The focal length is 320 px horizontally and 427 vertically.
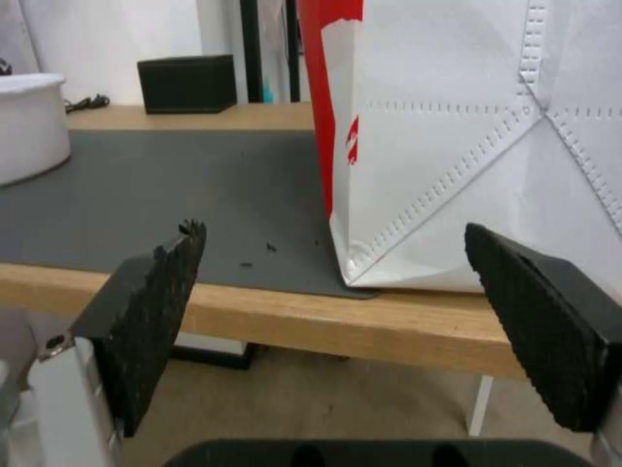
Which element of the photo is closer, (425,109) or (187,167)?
(425,109)

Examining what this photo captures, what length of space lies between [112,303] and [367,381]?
117.8cm

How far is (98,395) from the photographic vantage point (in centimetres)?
6.9

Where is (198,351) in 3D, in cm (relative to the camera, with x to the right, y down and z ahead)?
(-46.5, 35.9, 129.4)

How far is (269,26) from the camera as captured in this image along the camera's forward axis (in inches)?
50.01

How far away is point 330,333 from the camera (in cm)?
24.9

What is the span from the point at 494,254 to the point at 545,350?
30 mm

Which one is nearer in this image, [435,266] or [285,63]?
[435,266]

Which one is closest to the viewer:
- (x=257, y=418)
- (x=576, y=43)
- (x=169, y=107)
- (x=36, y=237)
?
(x=576, y=43)

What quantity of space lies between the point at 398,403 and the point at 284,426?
15.52 inches

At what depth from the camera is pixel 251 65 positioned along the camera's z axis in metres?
0.965

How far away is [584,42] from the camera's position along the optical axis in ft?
0.588

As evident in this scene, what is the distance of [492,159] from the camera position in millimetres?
207

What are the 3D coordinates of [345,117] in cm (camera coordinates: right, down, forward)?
(2.3, -6.1, 22.0)

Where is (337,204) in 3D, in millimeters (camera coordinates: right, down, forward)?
(20, -18, 254)

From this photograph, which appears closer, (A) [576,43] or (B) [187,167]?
(A) [576,43]

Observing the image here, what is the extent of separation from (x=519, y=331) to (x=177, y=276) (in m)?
0.109

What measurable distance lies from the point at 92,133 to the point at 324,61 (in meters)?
0.649

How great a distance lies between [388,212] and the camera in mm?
232

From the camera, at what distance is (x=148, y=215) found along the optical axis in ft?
1.169

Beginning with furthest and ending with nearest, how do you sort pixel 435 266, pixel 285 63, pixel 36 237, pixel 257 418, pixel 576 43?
pixel 285 63 → pixel 257 418 → pixel 36 237 → pixel 435 266 → pixel 576 43

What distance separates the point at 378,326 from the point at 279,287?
0.082 meters

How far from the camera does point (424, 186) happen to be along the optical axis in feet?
0.724
